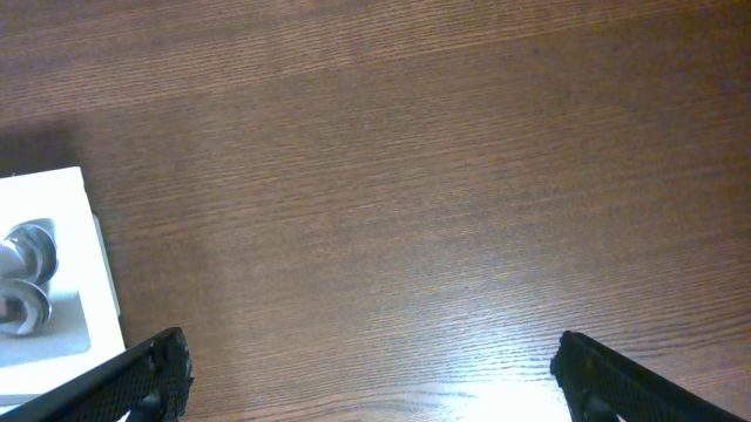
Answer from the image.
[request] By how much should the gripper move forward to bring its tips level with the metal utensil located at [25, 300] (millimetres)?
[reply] 127
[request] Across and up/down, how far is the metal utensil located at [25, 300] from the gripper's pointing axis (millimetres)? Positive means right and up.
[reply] -229, -86
